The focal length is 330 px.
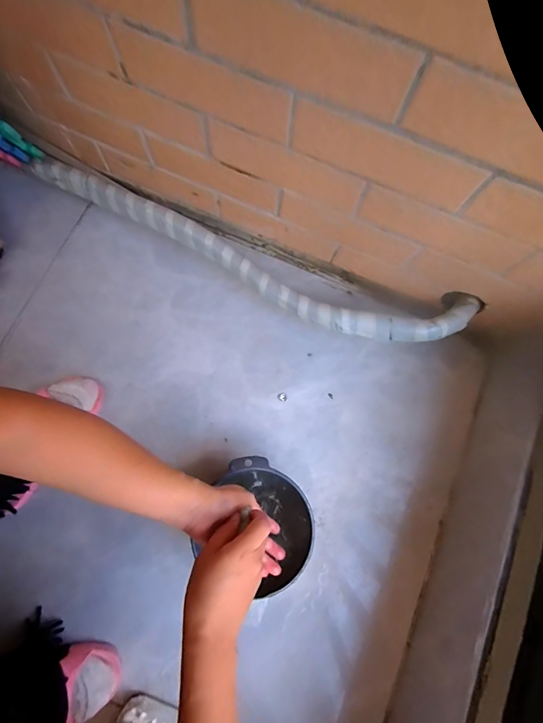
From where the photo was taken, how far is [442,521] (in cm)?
52.1

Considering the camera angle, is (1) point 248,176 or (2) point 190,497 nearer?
(2) point 190,497

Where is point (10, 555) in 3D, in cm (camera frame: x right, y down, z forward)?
(-38.8, 28.9, 49.5)

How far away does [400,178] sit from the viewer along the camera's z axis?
0.364 m

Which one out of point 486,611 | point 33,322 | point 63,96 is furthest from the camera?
point 33,322

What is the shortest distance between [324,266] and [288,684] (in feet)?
2.106

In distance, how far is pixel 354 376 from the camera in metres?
0.567

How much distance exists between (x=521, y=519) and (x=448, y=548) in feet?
0.395

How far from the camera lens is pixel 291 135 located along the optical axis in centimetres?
37.2

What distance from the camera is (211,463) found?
0.531 m

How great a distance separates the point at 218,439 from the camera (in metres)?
0.535

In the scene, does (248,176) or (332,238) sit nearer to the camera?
(248,176)

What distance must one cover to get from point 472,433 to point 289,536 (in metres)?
0.336

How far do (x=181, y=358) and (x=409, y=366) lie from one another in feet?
1.272

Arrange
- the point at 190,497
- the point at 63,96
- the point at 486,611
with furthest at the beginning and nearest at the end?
the point at 63,96, the point at 486,611, the point at 190,497

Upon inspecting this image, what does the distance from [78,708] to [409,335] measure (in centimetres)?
66.8

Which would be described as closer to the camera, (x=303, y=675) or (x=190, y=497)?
(x=190, y=497)

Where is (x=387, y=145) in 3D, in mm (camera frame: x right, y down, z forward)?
(117, -219, 338)

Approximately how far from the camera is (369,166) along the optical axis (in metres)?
0.368

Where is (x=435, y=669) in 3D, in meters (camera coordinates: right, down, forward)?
(0.211, 0.397, 0.429)

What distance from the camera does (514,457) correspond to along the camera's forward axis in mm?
445

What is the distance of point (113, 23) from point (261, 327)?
0.401 metres

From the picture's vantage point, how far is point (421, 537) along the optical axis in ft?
1.709
